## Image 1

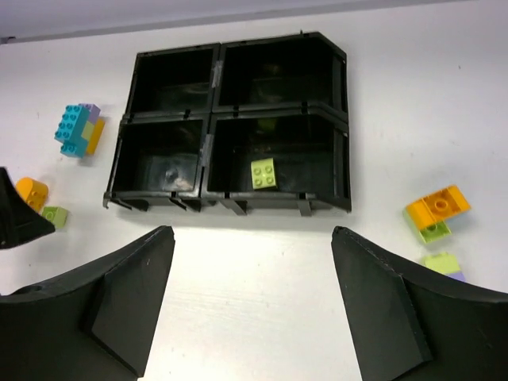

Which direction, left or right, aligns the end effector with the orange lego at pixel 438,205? right
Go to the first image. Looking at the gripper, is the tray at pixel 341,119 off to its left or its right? right
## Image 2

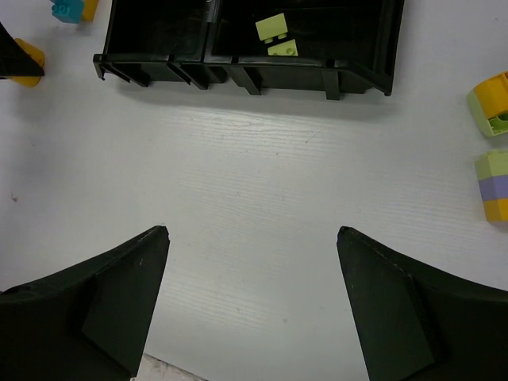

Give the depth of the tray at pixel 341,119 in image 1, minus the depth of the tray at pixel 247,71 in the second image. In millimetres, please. 106
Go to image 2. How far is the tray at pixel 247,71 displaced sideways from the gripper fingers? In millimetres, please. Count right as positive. -6
